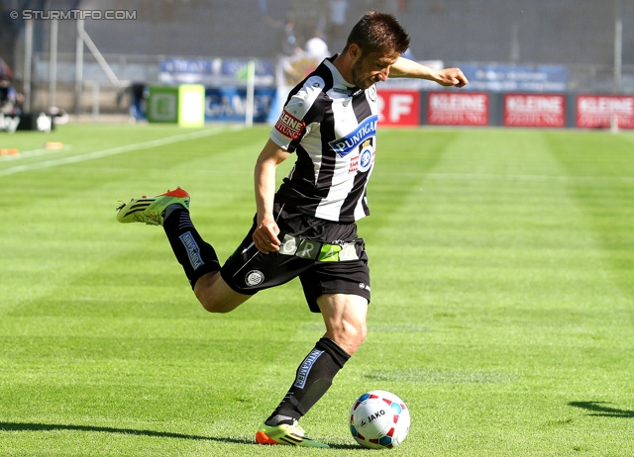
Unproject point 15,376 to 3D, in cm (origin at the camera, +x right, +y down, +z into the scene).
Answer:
(-195, 96, 1380)

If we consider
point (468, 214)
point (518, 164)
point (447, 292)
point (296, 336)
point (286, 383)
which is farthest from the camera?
point (518, 164)

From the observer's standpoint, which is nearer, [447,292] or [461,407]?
[461,407]

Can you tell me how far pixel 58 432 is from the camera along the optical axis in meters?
11.3

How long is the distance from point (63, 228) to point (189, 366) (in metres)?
12.9

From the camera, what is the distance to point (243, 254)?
11352 mm

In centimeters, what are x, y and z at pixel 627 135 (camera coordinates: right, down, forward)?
(1094, -330, 7519)

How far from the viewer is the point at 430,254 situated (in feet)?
80.9

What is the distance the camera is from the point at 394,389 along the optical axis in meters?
13.6

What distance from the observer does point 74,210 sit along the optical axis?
3055 centimetres

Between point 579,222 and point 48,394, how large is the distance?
18.0m

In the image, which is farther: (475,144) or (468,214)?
(475,144)

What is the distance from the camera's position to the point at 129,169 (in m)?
41.8

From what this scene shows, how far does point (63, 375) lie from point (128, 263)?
8855 mm

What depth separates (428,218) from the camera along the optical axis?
3048cm

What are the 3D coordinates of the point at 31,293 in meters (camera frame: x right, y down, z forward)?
(-2.61, 0.59, 19.52)

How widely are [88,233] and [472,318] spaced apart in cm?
914

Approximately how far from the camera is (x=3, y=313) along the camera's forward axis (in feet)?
58.5

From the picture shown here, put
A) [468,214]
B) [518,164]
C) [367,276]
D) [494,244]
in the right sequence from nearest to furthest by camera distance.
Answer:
1. [367,276]
2. [494,244]
3. [468,214]
4. [518,164]

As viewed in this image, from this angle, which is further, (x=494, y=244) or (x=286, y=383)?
(x=494, y=244)

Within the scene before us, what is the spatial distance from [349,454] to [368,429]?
0.74 ft

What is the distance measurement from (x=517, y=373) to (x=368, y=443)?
3.72 metres

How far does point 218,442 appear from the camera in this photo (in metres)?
11.1
